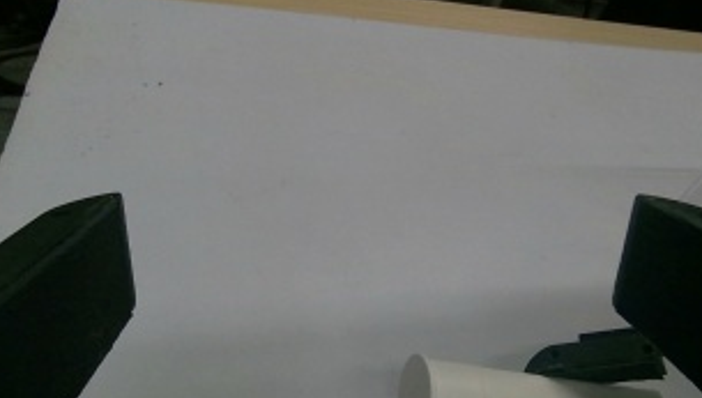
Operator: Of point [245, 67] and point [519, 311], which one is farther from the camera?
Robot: Point [245, 67].
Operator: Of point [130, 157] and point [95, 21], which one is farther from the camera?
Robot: Point [95, 21].
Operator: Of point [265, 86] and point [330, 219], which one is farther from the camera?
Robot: Point [265, 86].
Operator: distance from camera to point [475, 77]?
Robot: 14.4 in.
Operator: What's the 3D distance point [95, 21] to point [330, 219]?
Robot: 8.1 in.
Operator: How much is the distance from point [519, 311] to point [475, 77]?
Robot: 7.8 in.
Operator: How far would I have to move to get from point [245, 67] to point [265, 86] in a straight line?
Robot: 0.8 in.
